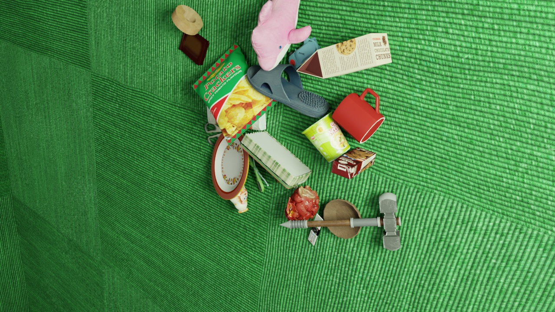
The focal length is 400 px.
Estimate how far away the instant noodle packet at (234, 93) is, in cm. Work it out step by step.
Opposite edges: (213, 64), (252, 125)
Actual span ≈ 21.3 cm
Span in the image = √((252 - 213)² + (125 - 64)²) = 72 px
Depth = focal length × actual span / span in the image = 400 × 21.3 / 72 = 118.3 cm
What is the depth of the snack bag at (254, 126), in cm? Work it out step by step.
Opposite edges: (207, 115), (266, 122)
Actual span ≈ 18.8 cm
Span in the image = √((266 - 207)² + (122 - 115)²) = 59 px
Depth = focal length × actual span / span in the image = 400 × 18.8 / 59 = 127.5 cm
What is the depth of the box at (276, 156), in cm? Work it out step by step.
Opposite edges: (247, 133), (302, 183)
Actual span ≈ 21.5 cm
Span in the image = √((302 - 247)² + (183 - 133)²) = 74 px
Depth = focal length × actual span / span in the image = 400 × 21.5 / 74 = 116.2 cm
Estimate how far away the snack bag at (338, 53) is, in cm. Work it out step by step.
Opposite edges: (297, 69), (389, 46)
Actual span ≈ 23.0 cm
Span in the image = √((389 - 297)² + (69 - 46)²) = 95 px
Depth = focal length × actual span / span in the image = 400 × 23.0 / 95 = 96.8 cm
